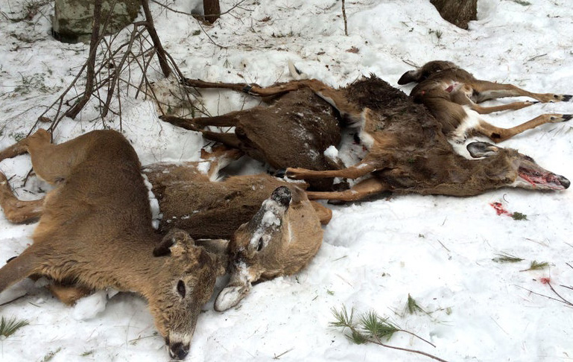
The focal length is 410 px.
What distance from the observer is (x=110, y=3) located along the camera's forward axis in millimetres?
5988

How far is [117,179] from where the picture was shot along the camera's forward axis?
3.81m

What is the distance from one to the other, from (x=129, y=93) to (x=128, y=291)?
2947mm

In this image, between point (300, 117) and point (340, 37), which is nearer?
point (300, 117)

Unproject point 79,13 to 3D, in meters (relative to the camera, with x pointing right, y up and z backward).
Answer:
(-3.00, 2.43, -5.89)

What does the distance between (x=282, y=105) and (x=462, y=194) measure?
2360mm

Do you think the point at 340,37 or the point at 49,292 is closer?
the point at 49,292

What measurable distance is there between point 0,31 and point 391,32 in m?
6.04

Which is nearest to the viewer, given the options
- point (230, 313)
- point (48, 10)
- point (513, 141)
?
point (230, 313)

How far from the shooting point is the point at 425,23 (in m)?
7.03

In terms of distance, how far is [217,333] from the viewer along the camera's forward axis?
3.14 metres

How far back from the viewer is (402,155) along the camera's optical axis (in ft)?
16.2

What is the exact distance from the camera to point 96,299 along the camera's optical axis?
3.25 m

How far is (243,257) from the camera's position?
367cm

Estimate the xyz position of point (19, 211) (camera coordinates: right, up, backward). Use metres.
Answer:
(-2.59, -0.30, -3.94)

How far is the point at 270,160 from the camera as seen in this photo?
15.5 ft

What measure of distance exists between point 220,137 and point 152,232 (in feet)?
5.80

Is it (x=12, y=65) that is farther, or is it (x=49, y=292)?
(x=12, y=65)

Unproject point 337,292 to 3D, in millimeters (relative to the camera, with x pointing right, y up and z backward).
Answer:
(420, -924, -3375)

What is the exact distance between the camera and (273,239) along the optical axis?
3734 mm

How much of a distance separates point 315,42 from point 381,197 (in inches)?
118

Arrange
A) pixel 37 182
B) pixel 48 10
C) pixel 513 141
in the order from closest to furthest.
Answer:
pixel 37 182
pixel 513 141
pixel 48 10

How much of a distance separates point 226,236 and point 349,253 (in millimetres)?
1200
